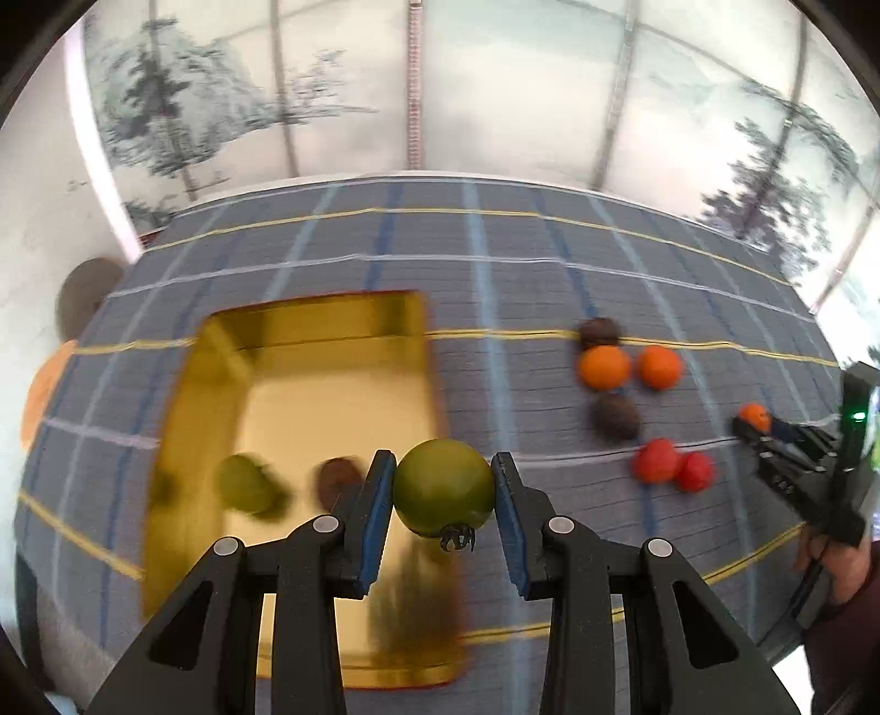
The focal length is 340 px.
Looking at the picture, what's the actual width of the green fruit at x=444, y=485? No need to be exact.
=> Approx. 3 cm
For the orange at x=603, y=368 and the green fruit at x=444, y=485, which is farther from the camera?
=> The orange
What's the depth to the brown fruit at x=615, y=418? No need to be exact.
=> Approx. 20 cm
